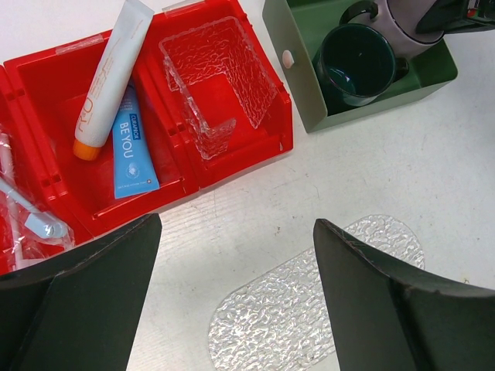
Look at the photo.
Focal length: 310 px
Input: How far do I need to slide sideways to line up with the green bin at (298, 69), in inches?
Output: right by 2.5
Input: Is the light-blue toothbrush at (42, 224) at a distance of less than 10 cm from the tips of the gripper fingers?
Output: No
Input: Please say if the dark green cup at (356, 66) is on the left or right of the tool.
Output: right
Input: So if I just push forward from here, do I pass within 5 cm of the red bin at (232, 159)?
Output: No
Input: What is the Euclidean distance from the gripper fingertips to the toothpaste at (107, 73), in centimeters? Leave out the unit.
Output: 23.0
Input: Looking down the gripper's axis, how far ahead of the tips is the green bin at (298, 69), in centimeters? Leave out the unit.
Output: 25.9
